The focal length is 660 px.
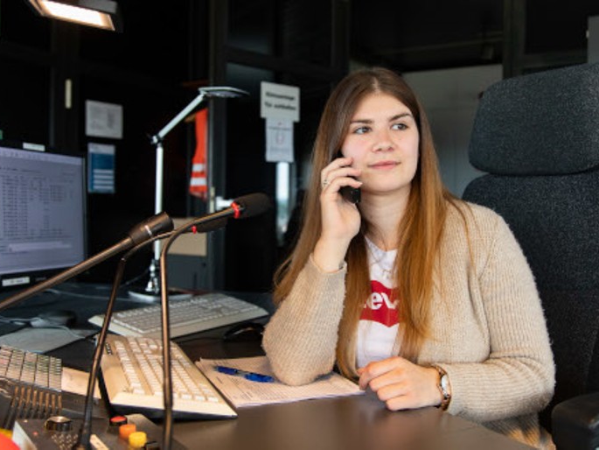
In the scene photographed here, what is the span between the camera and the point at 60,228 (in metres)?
1.79

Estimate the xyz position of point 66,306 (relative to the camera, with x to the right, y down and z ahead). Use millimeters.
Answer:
(-648, 228, 1839)

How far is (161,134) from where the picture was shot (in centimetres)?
224

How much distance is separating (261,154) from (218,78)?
62 cm

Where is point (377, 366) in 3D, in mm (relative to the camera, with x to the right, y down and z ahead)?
(123, 224, 1043)

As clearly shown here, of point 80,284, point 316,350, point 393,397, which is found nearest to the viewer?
point 393,397

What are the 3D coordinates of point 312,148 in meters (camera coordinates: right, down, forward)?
(0.03, -0.18, 1.55)

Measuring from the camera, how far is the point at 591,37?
129 inches

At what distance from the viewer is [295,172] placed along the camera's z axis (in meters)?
4.21

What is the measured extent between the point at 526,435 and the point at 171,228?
79 centimetres

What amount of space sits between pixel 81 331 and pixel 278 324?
495 millimetres

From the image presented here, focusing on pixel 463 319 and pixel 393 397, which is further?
pixel 463 319

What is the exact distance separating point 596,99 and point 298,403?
0.81 meters

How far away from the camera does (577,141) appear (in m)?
1.30

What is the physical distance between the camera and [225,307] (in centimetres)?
176

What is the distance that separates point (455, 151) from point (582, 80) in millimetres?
5163

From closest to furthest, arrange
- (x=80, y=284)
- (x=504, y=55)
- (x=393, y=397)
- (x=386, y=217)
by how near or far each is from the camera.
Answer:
(x=393, y=397) → (x=386, y=217) → (x=80, y=284) → (x=504, y=55)

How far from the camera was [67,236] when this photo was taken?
5.99 feet

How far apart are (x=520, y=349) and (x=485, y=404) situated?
148 mm

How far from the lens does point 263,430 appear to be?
84 cm

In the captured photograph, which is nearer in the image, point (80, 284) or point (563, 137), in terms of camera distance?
point (563, 137)

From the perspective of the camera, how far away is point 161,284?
2.68ft

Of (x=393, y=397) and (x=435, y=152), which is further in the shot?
(x=435, y=152)
